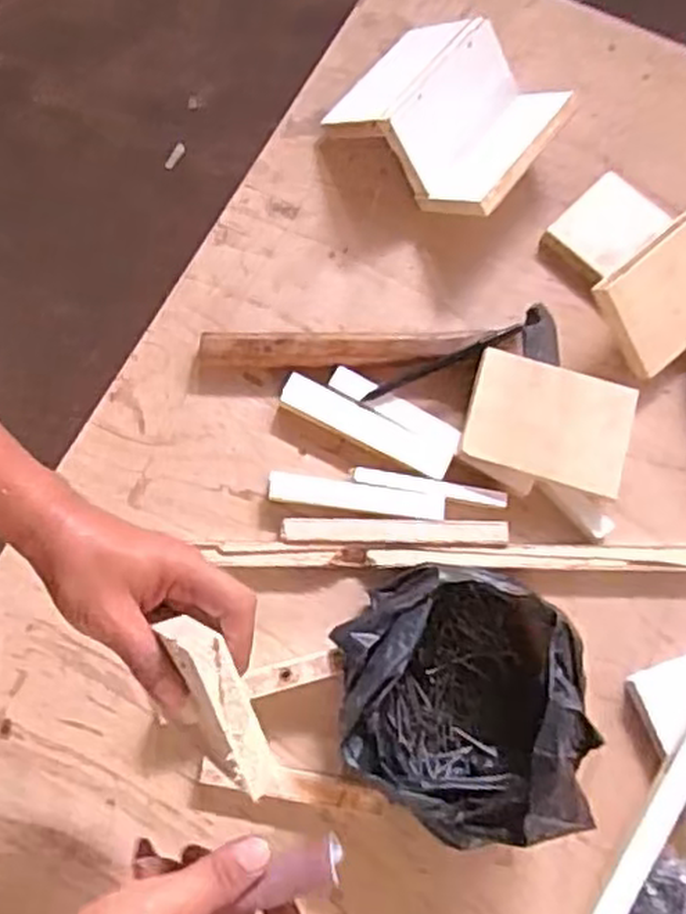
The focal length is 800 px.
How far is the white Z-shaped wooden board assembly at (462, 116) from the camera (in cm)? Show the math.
Opposite edges: (322, 126), (571, 94)
Actual size: about 23.9 cm
Apparent size = sqrt((571 - 322)^2 + (126 - 94)^2) = 251 px
Depth = focal length * actual size / apparent size = 800 * 23.9 / 251 = 76.2 cm
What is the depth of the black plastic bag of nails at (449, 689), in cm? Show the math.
Opposite edges: (465, 568), (465, 849)
Actual size: about 20.1 cm
Apparent size = 849 - 568 = 281 px
Depth = focal length * actual size / apparent size = 800 * 20.1 / 281 = 57.2 cm
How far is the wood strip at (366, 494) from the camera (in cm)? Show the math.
Opposite edges: (267, 486), (445, 508)
Actual size: about 14.8 cm
Apparent size = sqrt((445 - 267)^2 + (508 - 486)^2) = 179 px
Depth = focal length * actual size / apparent size = 800 * 14.8 / 179 = 66.1 cm
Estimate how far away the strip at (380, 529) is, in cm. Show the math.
Opposite edges: (281, 529), (509, 534)
Actual size: about 18.6 cm
Apparent size = sqrt((509 - 281)^2 + (534 - 529)^2) = 228 px
Depth = focal length * actual size / apparent size = 800 * 18.6 / 228 = 65.3 cm
